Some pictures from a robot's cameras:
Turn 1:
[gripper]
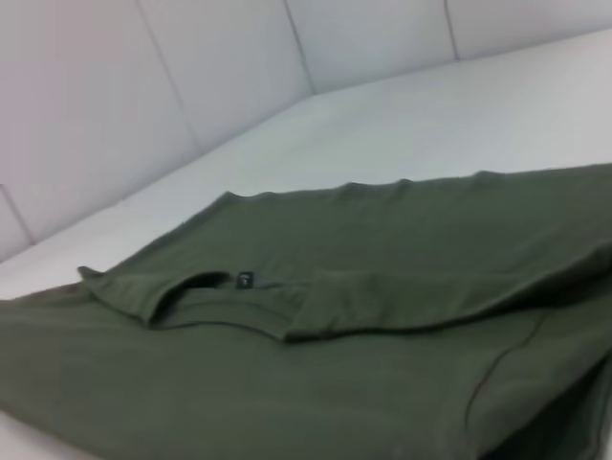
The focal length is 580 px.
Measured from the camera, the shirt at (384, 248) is 0.48 m away.
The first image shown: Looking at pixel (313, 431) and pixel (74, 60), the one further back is pixel (74, 60).
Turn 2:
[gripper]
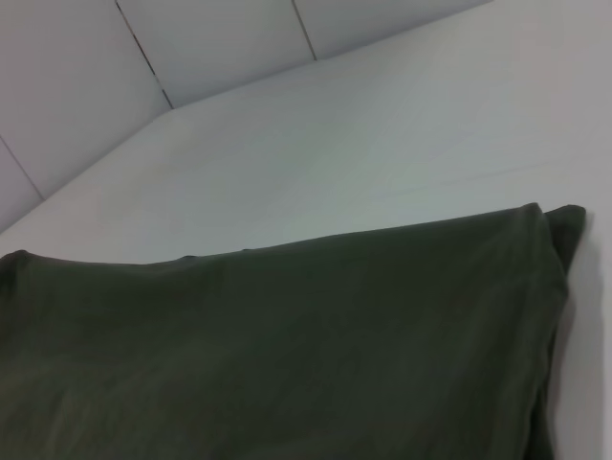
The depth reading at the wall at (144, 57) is 1.22 m.
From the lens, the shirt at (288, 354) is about 0.34 m away.
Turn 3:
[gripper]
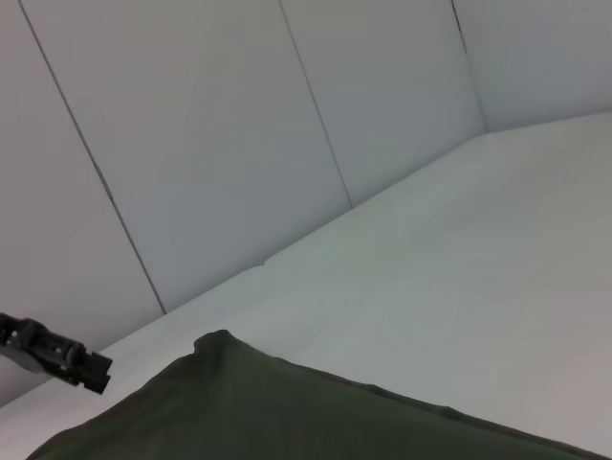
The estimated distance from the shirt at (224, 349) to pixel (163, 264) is 0.29 m.
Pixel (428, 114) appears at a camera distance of 1.12 m.
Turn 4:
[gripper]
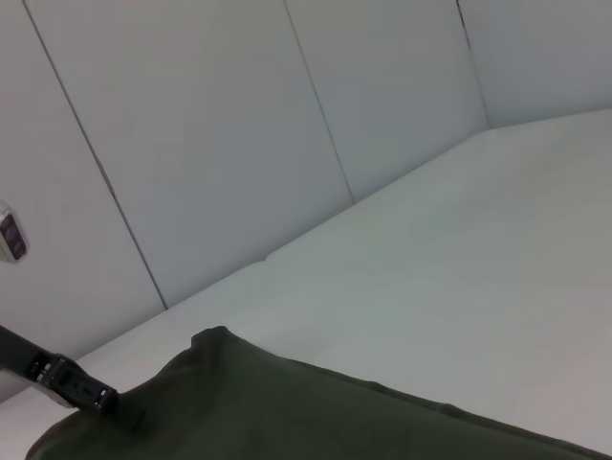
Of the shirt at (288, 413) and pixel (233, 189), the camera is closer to the shirt at (288, 413).
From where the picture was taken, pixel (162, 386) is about 0.55 m away.
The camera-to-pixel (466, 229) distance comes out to 0.70 m.
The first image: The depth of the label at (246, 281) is 0.49 m.
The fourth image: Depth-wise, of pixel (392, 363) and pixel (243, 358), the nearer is pixel (392, 363).
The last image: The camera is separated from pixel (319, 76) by 0.98 m.
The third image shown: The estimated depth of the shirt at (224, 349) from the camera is 0.59 m.
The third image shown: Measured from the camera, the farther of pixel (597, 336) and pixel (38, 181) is pixel (38, 181).
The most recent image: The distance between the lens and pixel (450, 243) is 0.67 m.
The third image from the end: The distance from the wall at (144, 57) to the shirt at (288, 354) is 1.04 m.
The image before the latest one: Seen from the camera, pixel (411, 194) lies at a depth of 0.98 m.
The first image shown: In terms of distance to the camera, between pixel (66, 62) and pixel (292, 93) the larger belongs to pixel (292, 93).
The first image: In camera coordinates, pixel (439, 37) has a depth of 1.14 m.
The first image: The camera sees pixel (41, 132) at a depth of 0.93 m.
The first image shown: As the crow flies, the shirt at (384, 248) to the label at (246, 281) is 0.12 m.
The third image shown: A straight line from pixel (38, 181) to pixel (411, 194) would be 0.57 m long.
